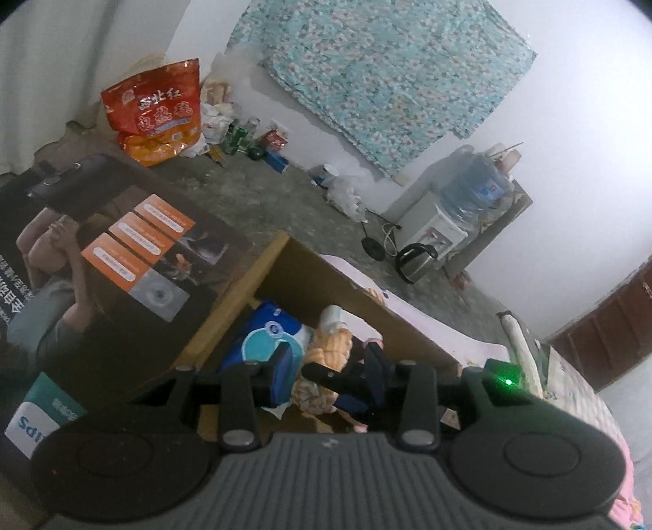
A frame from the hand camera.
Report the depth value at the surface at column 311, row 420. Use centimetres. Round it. I'd estimate 32 cm.
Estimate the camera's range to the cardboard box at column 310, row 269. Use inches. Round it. The cardboard box at column 310, row 269 sits about 14 in away.
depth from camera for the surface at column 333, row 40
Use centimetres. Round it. That's 113 cm.
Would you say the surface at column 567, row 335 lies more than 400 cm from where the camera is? no
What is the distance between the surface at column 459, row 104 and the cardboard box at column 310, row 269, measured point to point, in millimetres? It comes to 1489 mm.
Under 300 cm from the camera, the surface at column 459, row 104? yes
